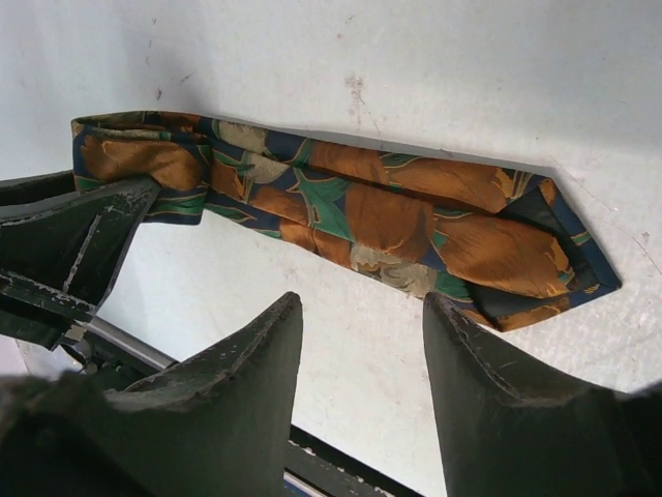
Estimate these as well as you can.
**What's the range from the camera to the spot at pixel 340,283?**
~27.4 centimeters

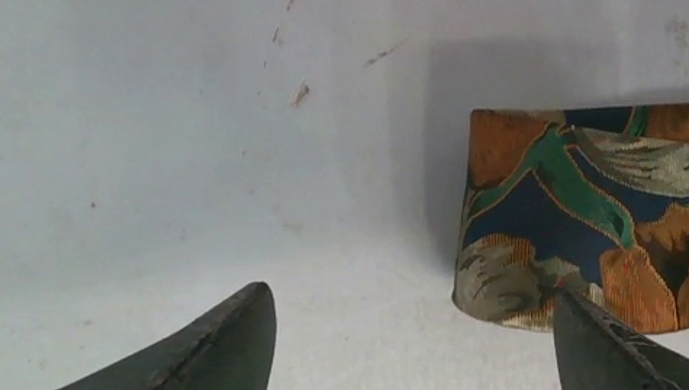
**What's the range from the camera to the spot at pixel 525,65?**
~22.8 centimeters

